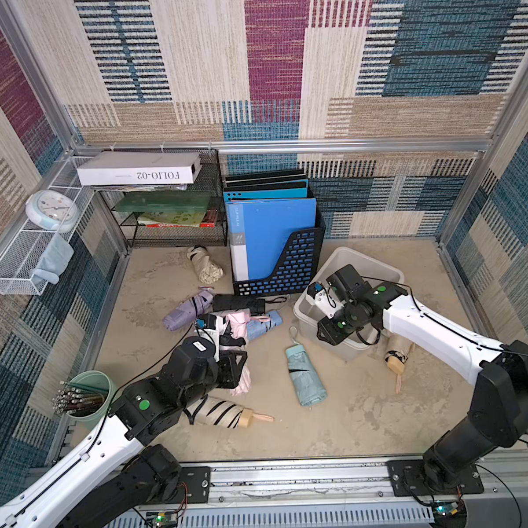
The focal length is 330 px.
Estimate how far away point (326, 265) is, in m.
0.975
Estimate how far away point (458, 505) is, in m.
0.744
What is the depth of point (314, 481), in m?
0.767
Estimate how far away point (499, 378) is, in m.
0.440
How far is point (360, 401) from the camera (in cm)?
87.2
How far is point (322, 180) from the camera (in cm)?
108.5
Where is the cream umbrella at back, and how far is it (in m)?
(208, 271), 1.071 m
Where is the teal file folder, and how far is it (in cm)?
(302, 191), 95.6 cm
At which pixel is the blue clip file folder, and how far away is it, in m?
(261, 230), 0.919 m
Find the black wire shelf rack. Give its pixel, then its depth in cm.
(161, 200), 98.9 cm
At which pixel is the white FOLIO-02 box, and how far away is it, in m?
(182, 166), 0.803 m
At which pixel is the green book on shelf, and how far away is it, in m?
(193, 202), 1.024 m
